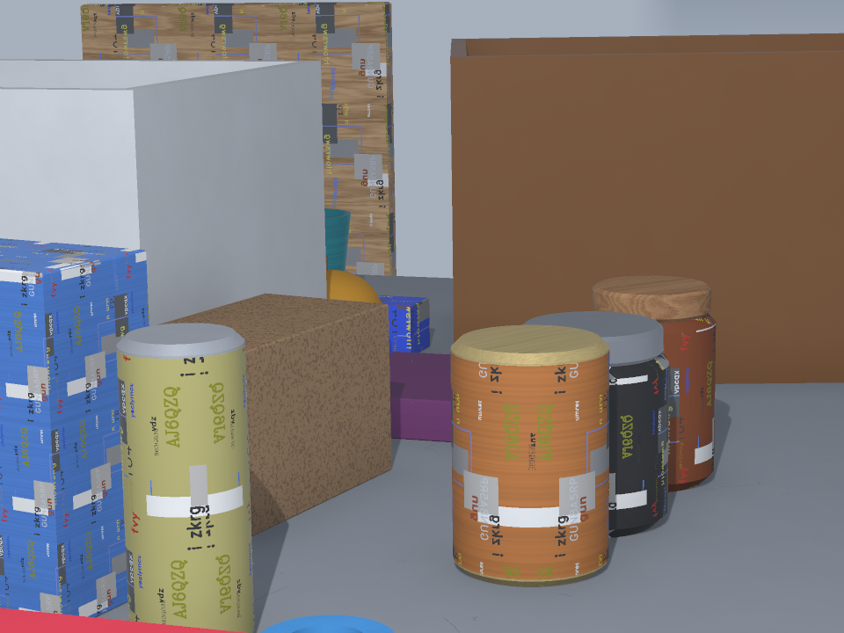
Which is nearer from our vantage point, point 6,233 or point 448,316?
point 6,233

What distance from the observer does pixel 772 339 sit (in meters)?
1.266

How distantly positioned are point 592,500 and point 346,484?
19.8cm

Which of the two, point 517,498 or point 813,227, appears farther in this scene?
point 813,227

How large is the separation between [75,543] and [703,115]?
580 mm

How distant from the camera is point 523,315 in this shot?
1266 millimetres

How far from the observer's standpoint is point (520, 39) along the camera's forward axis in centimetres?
147.8

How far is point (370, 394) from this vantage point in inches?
41.19

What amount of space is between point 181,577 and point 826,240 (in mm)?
619

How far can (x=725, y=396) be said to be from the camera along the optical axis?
123.6 centimetres

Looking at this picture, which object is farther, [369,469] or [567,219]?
[567,219]

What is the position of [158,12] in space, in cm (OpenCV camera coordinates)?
(-50.2, -57.9, 361.8)

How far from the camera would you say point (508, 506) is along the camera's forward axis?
864mm

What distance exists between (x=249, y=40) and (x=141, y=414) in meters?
2.865

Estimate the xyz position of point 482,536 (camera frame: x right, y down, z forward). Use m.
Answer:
(0.028, 0.101, 0.873)

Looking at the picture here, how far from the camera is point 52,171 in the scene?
100.2 centimetres

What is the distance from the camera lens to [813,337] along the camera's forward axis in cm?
126.5
